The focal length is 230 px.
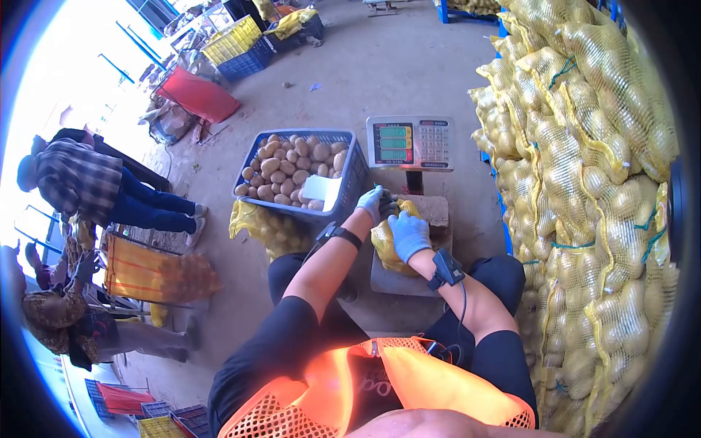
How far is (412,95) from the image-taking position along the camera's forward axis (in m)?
1.146

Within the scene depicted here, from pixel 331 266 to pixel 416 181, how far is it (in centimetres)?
52.3

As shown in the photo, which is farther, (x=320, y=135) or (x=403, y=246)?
(x=320, y=135)

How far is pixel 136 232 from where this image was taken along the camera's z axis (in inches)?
63.63

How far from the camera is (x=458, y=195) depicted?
2.868ft

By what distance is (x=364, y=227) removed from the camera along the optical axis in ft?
1.711

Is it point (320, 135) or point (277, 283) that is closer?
point (277, 283)

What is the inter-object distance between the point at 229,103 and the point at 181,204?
97.3 cm

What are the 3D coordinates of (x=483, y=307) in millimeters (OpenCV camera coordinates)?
(254, 174, 321)

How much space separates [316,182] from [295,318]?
576 millimetres

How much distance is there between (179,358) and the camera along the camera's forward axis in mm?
949

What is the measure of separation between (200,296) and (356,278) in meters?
0.914

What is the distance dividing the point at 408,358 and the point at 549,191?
15.99 inches

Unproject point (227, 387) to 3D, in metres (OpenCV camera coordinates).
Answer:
(-0.123, 0.188, 0.160)

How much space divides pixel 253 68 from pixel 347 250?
212.9 centimetres

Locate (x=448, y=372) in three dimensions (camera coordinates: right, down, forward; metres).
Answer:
(0.139, 0.211, 0.214)

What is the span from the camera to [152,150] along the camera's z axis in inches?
86.51

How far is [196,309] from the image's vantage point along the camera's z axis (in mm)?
1080

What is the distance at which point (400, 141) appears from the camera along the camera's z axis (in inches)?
23.78

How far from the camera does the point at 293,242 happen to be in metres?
0.988
